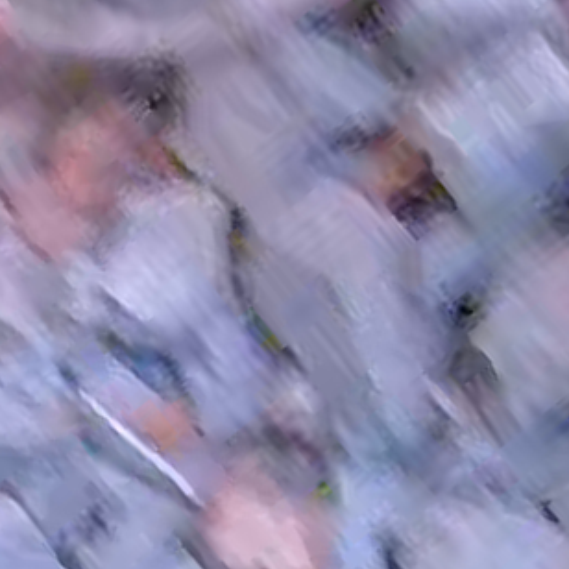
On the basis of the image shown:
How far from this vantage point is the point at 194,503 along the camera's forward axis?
46.4 centimetres

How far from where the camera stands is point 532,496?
1.483 ft

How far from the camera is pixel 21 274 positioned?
47.7cm

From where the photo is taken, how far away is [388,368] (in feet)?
1.49

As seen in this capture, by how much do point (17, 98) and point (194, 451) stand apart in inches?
5.71

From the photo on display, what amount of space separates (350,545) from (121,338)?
10.2 centimetres

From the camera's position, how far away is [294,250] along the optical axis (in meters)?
0.45

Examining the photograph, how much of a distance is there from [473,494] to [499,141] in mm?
113

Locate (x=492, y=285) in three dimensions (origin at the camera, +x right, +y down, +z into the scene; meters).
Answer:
(0.066, 0.000, 0.449)

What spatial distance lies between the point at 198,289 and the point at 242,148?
0.05 m

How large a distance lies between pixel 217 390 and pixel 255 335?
2.3 cm

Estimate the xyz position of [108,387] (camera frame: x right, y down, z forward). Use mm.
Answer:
(-59, 34, 463)

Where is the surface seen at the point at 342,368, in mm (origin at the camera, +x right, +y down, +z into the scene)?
(19, 27, 456)

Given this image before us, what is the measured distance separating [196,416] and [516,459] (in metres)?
0.10

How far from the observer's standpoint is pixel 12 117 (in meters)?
0.50

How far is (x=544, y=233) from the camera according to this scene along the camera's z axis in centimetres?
44.8

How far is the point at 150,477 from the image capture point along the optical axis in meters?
0.47

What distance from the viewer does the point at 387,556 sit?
17.98 inches
